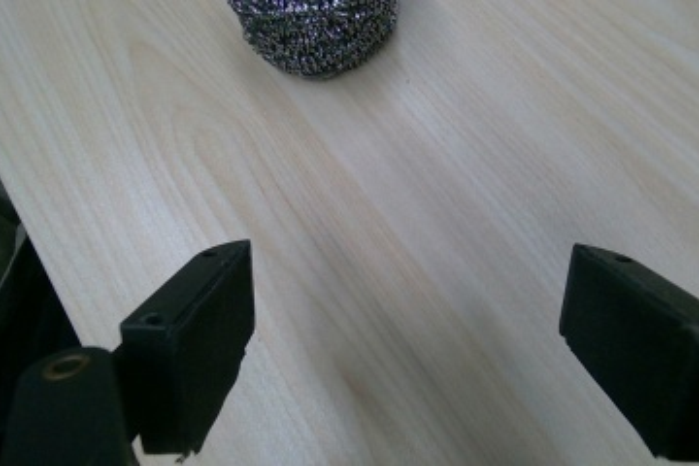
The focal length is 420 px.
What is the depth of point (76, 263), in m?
0.148
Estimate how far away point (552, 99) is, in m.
0.148
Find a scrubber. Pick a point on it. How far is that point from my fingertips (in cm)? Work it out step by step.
Where the fingertips would meet: at (399, 257), depth: about 11.2 cm
Scrubber: at (315, 30), depth: about 13.0 cm
Forward = object depth - fingertip depth = 13.0 - 11.2 = 1.8 cm
Right of the fingertips: about -2.4 cm
Down from the fingertips: about -6.9 cm
Total distance = sqrt(forward^2 + right^2 + down^2) = sqrt(1.8^2 + (-2.4)^2 + (-6.9)^2) = 7.5 cm
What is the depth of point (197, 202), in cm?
15.0
